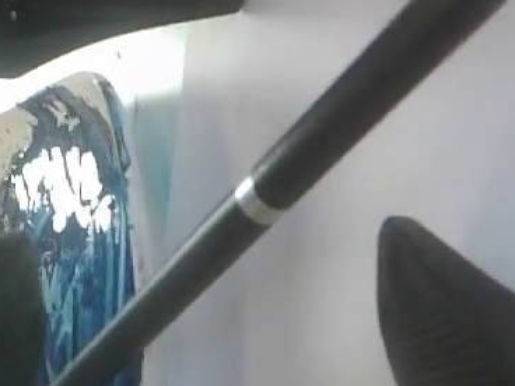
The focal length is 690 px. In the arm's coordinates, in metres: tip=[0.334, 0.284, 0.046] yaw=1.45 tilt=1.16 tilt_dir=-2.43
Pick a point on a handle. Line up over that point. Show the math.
Handle: pixel (333, 115)
Going straight down, the gripper lands at: (385, 293)
Error right in the picture ~ 0.029 m (measured parallel to the ground, though from here the point appears left of the landing spot)
Error up in the picture ~ 0.025 m
Picture right, in the arm's axes = (cos(yaw), sin(yaw)) = (cos(1.45), sin(1.45)) = (0.121, 0.993)
Picture up, in the arm's axes = (-sin(yaw), cos(yaw)) = (-0.993, 0.121)
Move = error right * picture right + error up * picture up = 0.029 * (0.121, 0.993) + 0.025 * (-0.993, 0.121) = (-0.021, 0.032) m
Goal = tip + move = (0.334, 0.284) + (-0.021, 0.032) = (0.313, 0.316) m
Length of the move = sqrt((-0.021)**2 + 0.032**2) = 0.038 m
Already lined up (within 0.02 m)? 0.038 >= 0.02, so no
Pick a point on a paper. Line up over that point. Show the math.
Paper: pixel (489, 136)
Going straight down, the gripper lands at: (385, 293)
Error right in the picture ~ 0.028 m
Error up in the picture ~ 0.028 m
Picture right, in the arm's axes = (cos(yaw), sin(yaw)) = (cos(1.45), sin(1.45)) = (0.121, 0.993)
Picture up, in the arm's axes = (-sin(yaw), cos(yaw)) = (-0.993, 0.121)
Move = error right * picture right + error up * picture up = 0.028 * (0.121, 0.993) + 0.028 * (-0.993, 0.121) = (-0.024, 0.031) m
Goal = tip + move = (0.334, 0.284) + (-0.024, 0.031) = (0.310, 0.315) m
Length of the move = sqrt((-0.024)**2 + 0.031**2) = 0.039 m
Already lined up (within 0.02 m)? 0.039 >= 0.02, so no
